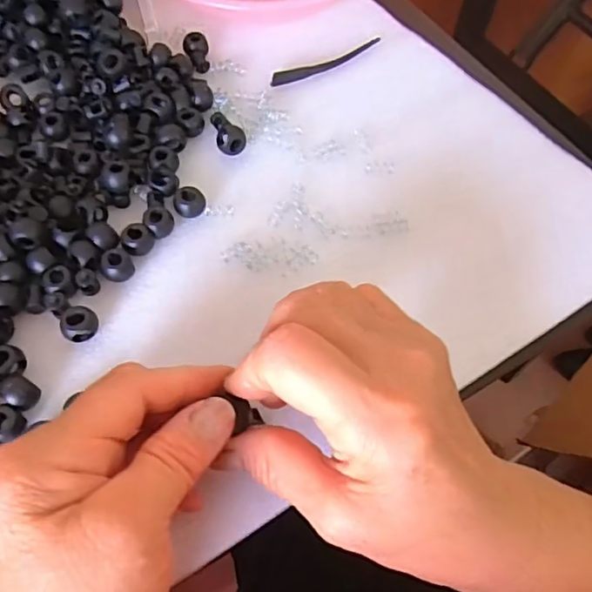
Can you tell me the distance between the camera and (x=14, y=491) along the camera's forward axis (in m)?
0.17

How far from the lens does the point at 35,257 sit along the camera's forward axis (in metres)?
0.29

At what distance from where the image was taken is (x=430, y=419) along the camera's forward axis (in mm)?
184

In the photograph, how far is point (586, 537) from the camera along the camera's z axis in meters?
0.21

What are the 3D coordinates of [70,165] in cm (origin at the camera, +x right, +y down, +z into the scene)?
(-13.2, -7.6, 32.8)

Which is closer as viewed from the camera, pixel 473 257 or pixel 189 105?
pixel 473 257

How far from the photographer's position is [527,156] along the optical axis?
1.093ft

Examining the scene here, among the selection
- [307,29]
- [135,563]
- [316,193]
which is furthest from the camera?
[307,29]

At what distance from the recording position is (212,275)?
302 millimetres

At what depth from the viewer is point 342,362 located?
7.36 inches

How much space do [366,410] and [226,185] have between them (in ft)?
0.64

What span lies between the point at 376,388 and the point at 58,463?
10.4 cm

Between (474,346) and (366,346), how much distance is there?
11.7 cm

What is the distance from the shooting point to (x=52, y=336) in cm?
28.5

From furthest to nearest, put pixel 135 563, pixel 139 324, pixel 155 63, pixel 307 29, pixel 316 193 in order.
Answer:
pixel 307 29 > pixel 155 63 > pixel 316 193 > pixel 139 324 > pixel 135 563

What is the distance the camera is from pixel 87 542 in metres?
0.17

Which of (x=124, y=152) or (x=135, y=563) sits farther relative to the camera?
(x=124, y=152)

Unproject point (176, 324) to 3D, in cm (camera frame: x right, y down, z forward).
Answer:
(-6.2, 1.5, 29.0)

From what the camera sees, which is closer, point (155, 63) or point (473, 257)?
point (473, 257)

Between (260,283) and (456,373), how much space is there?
112mm

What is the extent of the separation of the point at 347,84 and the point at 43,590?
33.0 centimetres

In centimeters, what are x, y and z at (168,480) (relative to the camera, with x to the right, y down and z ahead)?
(-4.4, 6.3, 19.2)
